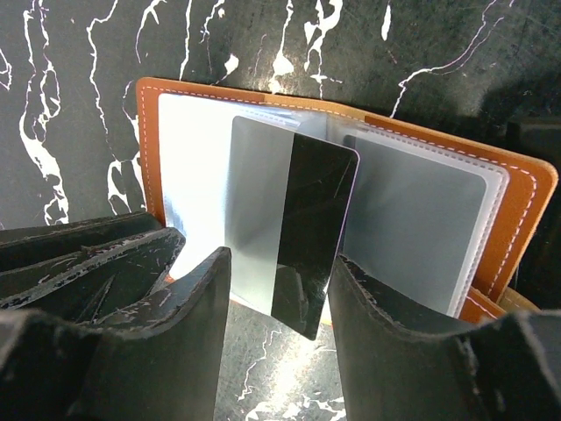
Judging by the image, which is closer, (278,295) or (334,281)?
(334,281)

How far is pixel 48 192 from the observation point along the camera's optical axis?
0.626 feet

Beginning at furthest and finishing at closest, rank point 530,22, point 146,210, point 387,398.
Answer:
point 146,210
point 530,22
point 387,398

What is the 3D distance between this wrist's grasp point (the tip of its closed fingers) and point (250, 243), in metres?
0.015

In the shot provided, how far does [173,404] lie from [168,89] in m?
0.122

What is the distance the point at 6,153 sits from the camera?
188mm

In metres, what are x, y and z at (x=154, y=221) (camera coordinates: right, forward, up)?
(-0.064, 0.169, -0.004)

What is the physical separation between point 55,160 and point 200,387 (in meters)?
0.152

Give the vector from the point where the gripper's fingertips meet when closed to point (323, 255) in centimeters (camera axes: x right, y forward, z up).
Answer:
(1.7, -1.9, 0.4)

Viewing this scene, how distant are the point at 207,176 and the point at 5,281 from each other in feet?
0.254

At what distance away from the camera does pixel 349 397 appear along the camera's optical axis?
0.102 metres

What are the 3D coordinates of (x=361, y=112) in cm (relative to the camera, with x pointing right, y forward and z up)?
(2.8, 12.5, 3.7)

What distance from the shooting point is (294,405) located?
0.203m

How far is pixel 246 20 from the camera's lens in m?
0.128

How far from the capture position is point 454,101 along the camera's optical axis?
12.0 centimetres

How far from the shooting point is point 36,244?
5.03 inches

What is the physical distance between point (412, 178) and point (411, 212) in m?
0.011

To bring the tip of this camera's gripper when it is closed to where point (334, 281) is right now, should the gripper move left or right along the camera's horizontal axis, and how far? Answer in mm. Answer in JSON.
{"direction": "right", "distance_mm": 20}

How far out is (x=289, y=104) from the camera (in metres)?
0.135

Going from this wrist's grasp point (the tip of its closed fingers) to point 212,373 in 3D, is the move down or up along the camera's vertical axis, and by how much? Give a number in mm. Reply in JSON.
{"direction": "down", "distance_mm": 31}

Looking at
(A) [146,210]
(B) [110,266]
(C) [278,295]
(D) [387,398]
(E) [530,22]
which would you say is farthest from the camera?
(A) [146,210]

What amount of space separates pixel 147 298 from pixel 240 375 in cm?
13.6

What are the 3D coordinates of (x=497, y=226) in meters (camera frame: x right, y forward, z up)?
(0.060, 0.096, -0.004)

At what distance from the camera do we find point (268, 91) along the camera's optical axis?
0.137 m

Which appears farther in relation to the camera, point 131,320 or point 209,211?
point 209,211

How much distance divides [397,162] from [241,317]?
0.404 feet

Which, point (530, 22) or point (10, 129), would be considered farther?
point (10, 129)
